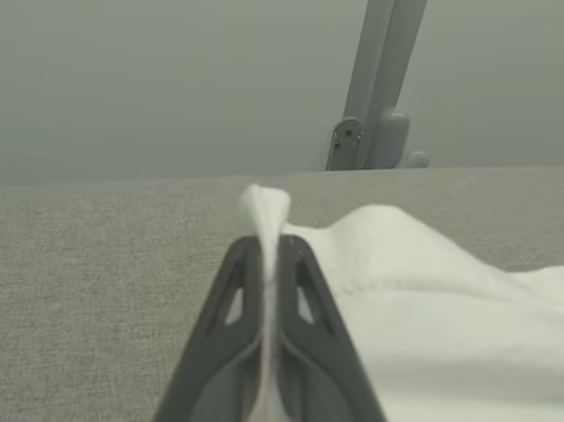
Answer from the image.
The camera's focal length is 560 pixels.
Depth estimate for point (211, 256), please.
[a] 14.3 centimetres
[b] 24.7 centimetres
[b] 24.7 centimetres

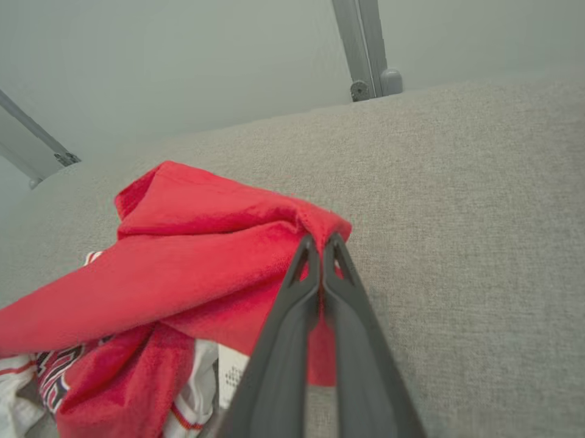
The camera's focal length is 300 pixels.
Depth estimate for point (576, 178), please.
[a] 23.7 centimetres
[b] 16.5 centimetres
[b] 16.5 centimetres

